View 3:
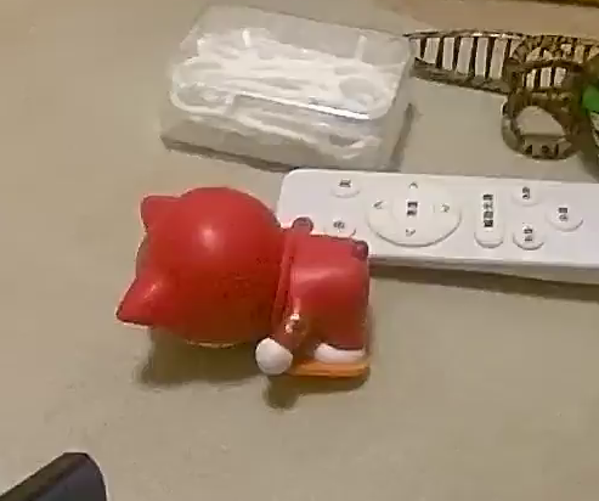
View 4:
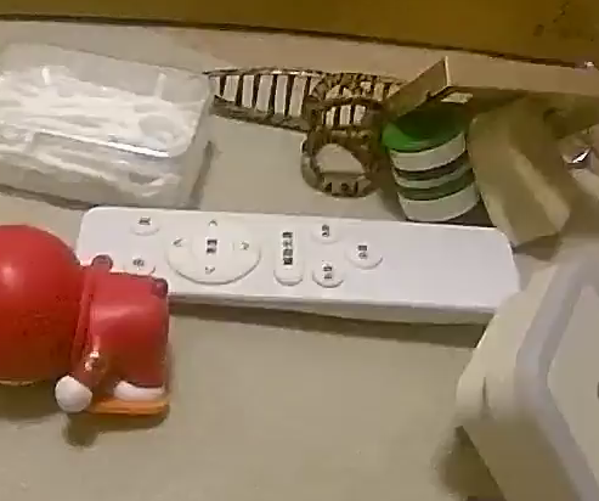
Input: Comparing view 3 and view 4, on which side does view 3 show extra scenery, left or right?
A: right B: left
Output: B: left
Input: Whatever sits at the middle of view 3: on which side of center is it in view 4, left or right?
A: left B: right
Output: A: left
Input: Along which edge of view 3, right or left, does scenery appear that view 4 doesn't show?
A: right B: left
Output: B: left
